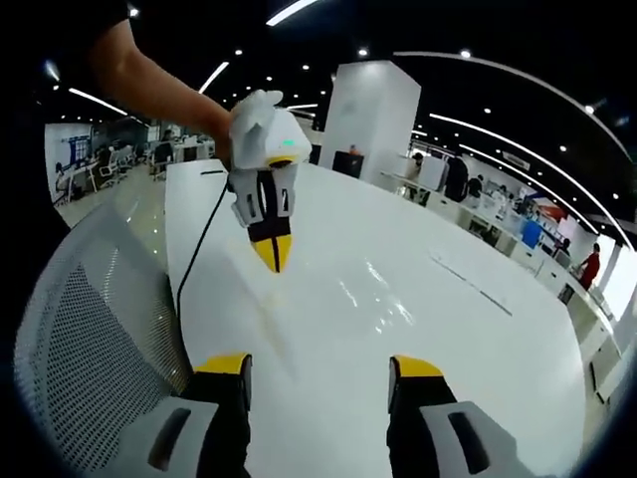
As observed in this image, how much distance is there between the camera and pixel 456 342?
0.28 m

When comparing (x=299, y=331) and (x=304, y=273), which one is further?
(x=304, y=273)

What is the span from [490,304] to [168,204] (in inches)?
37.19

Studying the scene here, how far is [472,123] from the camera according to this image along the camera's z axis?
299.8 cm

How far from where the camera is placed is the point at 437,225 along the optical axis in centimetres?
86.5

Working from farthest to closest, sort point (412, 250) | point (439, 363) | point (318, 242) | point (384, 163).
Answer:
point (384, 163) → point (412, 250) → point (318, 242) → point (439, 363)

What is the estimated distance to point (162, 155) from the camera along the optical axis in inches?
126.49

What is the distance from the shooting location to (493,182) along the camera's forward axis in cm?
376.4

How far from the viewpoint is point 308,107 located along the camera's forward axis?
186.03 inches

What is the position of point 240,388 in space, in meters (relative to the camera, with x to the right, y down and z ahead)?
(-0.032, 0.054, 0.068)

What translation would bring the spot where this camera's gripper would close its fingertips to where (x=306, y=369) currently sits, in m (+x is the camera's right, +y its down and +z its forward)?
(-0.026, 0.075, 0.084)

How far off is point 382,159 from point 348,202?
219.2 centimetres

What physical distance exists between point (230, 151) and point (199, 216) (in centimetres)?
35.9

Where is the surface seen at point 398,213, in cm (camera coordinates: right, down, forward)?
(34.8, -17.7, 86.4)

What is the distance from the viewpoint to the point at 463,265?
0.55 m

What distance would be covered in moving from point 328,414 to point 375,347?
117 mm

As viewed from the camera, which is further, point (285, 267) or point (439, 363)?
point (285, 267)

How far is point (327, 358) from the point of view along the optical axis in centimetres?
23.1

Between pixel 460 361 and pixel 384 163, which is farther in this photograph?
pixel 384 163

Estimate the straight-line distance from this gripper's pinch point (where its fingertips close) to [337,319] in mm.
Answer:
169

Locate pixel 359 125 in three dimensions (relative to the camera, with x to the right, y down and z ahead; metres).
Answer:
(0.537, -1.679, 2.360)

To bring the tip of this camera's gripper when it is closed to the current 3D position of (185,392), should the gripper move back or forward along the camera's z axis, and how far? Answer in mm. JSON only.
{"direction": "back", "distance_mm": 72}

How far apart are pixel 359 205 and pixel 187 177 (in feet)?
2.63

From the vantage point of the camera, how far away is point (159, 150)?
3.12 meters

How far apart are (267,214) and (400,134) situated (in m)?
3.10

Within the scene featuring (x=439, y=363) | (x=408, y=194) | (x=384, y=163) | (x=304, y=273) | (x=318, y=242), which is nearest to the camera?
(x=439, y=363)

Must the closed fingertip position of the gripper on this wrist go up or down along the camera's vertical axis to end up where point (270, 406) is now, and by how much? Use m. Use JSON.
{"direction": "down", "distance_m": 0.096}
